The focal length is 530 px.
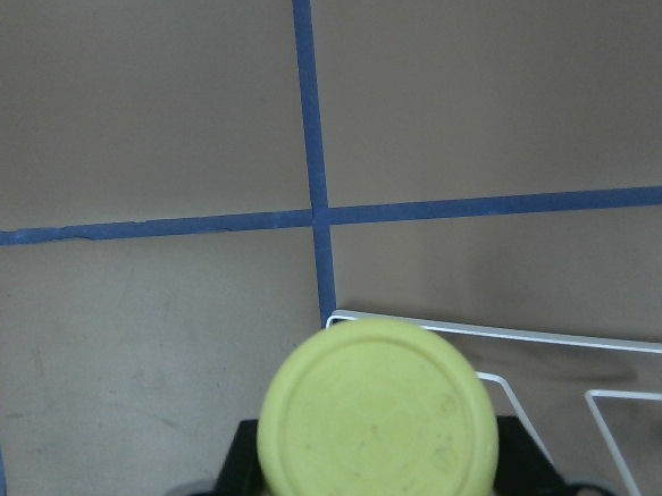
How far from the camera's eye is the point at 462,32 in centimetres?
28.3

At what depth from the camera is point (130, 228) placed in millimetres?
326

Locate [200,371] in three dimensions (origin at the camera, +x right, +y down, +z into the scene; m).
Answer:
(-0.081, 0.077, 0.330)

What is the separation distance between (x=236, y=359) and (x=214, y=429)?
0.162 feet

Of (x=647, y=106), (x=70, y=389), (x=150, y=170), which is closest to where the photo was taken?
(x=647, y=106)

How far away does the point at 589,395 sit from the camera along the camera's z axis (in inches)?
11.45

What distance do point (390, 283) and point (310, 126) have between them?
100 mm

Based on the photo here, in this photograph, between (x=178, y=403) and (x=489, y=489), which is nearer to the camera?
(x=489, y=489)

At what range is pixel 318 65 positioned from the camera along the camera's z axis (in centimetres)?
29.7

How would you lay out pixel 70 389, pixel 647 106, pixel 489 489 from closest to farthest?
pixel 489 489, pixel 647 106, pixel 70 389

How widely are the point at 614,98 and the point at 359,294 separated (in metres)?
0.172

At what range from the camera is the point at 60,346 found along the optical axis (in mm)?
343

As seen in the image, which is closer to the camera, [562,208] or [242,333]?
[562,208]

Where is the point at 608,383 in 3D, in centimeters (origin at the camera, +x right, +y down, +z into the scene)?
(15.4, 7.5, 29.0)

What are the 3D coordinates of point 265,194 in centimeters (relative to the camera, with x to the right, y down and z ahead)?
(-3.9, -3.1, 31.0)

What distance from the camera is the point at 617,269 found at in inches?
11.14

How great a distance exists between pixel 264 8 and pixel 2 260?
0.230 metres

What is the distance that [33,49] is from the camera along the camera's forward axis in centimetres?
32.3

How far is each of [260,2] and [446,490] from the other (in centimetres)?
26.9

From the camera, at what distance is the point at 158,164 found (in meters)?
0.318

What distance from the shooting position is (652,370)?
0.936 ft

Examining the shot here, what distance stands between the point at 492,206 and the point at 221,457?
227 mm
